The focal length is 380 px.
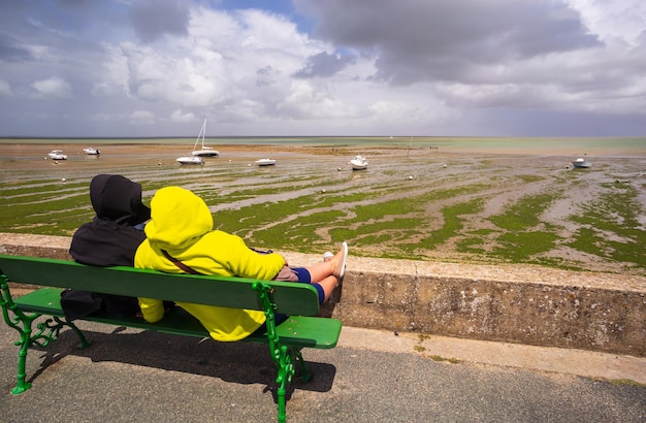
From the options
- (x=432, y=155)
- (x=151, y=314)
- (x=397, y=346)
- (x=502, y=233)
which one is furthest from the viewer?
(x=432, y=155)

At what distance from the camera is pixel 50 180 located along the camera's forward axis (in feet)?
75.3

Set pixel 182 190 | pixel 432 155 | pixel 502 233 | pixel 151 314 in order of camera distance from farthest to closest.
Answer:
pixel 432 155, pixel 502 233, pixel 151 314, pixel 182 190

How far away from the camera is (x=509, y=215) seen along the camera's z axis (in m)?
14.0

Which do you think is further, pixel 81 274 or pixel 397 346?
pixel 397 346

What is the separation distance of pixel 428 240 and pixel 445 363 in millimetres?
7559

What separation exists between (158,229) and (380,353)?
85.0 inches

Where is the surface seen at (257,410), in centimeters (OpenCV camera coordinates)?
(-46, 141, 266)

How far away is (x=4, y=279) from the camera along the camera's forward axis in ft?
9.48

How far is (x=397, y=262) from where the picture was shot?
4047mm

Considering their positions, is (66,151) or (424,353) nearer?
(424,353)

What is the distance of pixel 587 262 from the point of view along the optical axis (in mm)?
8820

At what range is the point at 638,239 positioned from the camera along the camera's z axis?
1073 centimetres

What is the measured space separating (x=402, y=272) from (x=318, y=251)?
576 centimetres

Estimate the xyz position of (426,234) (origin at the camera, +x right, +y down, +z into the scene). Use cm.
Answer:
(308, 69, 1115)

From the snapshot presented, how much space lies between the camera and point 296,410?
2.67 meters

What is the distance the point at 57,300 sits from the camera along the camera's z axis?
3.21 metres

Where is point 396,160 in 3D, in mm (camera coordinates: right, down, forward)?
(9458, -6548, 48156)

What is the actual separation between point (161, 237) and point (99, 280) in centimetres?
70

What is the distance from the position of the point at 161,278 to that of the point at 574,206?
17.9m

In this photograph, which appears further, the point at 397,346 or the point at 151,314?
the point at 397,346

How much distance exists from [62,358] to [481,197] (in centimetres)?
1779

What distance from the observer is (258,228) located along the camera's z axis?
11555 mm
